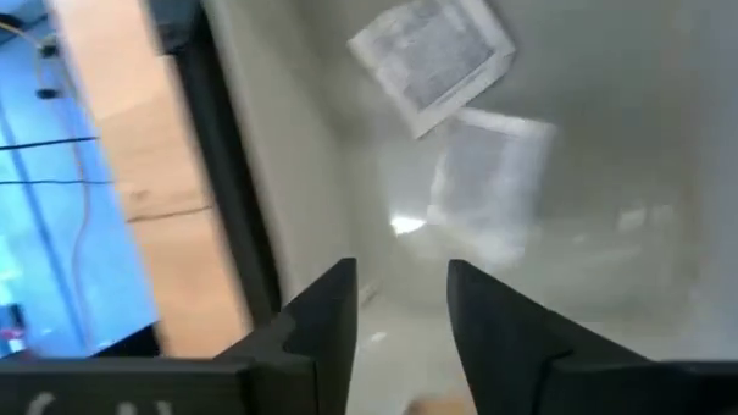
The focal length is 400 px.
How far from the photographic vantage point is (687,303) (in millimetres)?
140

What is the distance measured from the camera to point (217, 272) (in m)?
0.249

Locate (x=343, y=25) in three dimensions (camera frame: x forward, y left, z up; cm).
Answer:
(17.0, 1.1, 7.8)

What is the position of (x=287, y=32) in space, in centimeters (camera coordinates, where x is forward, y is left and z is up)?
(16.1, 3.3, 7.1)

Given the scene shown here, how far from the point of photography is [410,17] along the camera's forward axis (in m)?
0.157

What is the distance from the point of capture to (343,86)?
177 millimetres

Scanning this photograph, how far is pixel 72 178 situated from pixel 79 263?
1.300ft

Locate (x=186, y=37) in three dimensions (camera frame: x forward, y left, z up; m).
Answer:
(0.185, 0.086, 0.080)

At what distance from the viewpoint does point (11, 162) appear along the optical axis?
5.888 ft

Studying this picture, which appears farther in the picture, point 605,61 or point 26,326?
point 26,326

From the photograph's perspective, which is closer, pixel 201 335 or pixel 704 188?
pixel 704 188

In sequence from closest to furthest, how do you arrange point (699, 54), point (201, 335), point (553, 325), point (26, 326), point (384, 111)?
1. point (553, 325)
2. point (699, 54)
3. point (384, 111)
4. point (201, 335)
5. point (26, 326)

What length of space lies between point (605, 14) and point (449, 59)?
0.176 ft

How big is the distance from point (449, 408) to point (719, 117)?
0.535 feet

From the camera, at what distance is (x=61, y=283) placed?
1873 millimetres

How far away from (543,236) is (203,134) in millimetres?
166

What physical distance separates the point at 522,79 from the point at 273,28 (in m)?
0.097

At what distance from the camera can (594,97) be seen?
137mm

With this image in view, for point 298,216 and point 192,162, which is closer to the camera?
point 298,216

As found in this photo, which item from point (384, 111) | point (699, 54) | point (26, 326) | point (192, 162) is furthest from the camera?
point (26, 326)

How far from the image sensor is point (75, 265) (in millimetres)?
1783

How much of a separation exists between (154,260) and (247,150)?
0.432ft

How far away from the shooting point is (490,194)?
161mm
